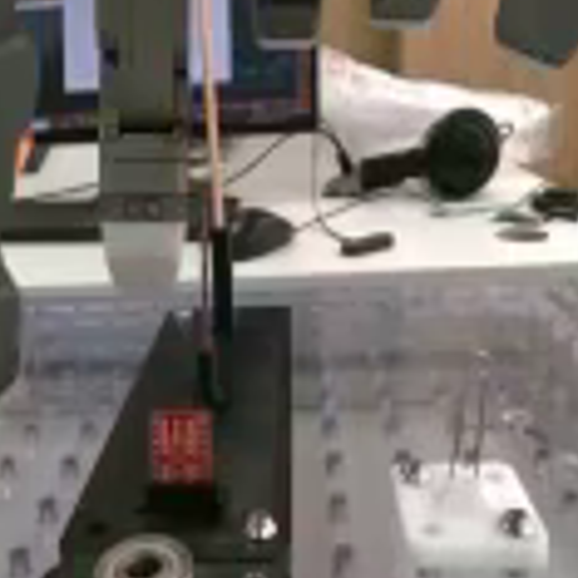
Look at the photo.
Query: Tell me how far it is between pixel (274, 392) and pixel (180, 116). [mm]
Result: 149 millimeters
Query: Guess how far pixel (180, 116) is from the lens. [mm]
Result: 141 millimeters
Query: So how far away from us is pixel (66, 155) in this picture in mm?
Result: 1277 millimeters
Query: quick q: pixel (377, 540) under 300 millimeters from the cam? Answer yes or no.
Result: yes
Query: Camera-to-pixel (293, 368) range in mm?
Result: 320 millimeters
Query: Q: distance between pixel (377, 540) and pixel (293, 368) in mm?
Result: 120 millimeters
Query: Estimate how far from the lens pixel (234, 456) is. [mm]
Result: 234 millimeters
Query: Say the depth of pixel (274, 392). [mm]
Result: 276 millimeters
